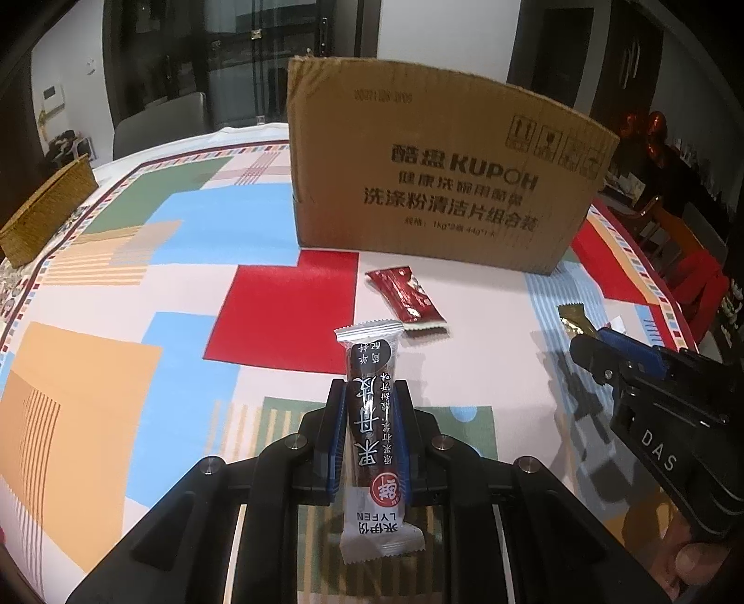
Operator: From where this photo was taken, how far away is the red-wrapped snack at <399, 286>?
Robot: 18.5 cm.
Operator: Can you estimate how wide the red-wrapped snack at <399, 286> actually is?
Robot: 2.4 cm.
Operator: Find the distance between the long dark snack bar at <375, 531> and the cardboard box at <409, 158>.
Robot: 19.3 cm.
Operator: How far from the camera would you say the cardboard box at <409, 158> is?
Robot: 15.8 cm.
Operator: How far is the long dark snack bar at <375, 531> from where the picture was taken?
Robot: 8.0 cm.
